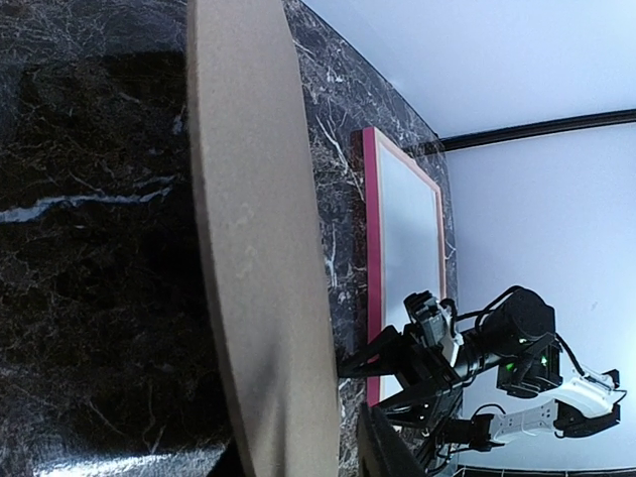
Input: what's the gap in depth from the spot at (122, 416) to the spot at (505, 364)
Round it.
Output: The spot at (505, 364) sits 19 cm further back.
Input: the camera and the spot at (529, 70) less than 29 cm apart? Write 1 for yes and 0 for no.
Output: 0
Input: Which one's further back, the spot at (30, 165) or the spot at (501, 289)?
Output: The more distant is the spot at (501, 289).
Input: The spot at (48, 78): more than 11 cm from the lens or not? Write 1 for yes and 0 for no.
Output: 1
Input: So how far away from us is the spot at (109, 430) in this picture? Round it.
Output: It's about 16 cm away.
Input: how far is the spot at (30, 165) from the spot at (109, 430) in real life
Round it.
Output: Somewhere around 16 cm.
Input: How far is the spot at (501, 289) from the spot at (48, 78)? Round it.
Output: They're about 102 cm apart.
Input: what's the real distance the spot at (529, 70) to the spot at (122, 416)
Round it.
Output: approx 82 cm
